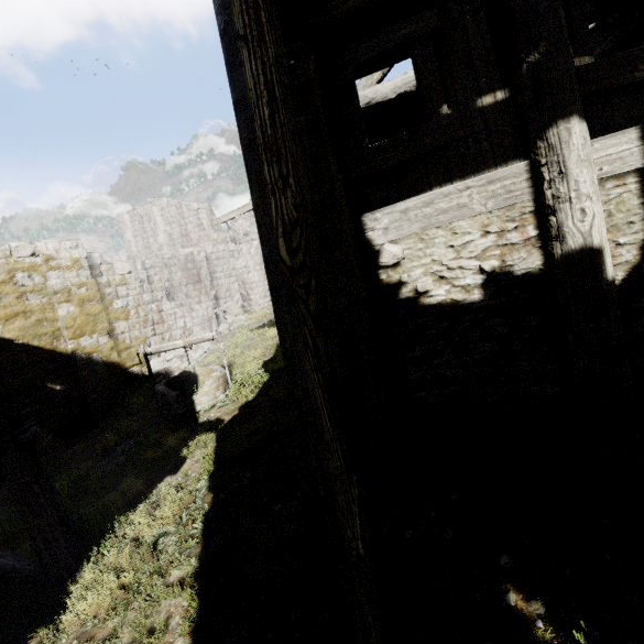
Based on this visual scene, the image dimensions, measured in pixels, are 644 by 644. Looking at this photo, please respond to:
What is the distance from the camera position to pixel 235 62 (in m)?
2.23

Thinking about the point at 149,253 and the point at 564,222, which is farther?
the point at 149,253

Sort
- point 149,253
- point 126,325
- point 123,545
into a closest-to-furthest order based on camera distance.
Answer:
point 123,545
point 126,325
point 149,253

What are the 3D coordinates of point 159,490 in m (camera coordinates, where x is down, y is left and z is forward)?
(3.17, 3.07, 6.68)

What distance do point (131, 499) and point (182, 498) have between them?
166cm

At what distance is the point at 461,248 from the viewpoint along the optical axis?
13.8 feet

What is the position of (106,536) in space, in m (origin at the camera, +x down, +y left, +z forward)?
(3.35, 3.37, 5.55)

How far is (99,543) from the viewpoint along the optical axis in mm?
5352

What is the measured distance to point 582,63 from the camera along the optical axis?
3608 mm

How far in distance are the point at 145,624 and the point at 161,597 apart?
0.26m

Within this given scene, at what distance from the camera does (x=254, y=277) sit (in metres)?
20.8

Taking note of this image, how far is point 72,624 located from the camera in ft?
13.6

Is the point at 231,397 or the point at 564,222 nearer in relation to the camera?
the point at 564,222

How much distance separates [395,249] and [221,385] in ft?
24.7

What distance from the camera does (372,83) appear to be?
26.8 ft

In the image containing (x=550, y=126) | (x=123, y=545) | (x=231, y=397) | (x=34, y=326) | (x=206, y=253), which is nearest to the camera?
(x=550, y=126)

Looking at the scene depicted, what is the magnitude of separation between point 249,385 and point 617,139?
843cm

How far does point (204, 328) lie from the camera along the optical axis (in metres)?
17.4

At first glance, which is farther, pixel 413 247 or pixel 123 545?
pixel 123 545

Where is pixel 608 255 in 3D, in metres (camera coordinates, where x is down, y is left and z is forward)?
(-0.69, -2.98, 3.69)

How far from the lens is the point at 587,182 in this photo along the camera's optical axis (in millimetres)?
3548

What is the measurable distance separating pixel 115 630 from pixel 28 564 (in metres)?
2.23

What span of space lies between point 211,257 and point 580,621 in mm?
25452
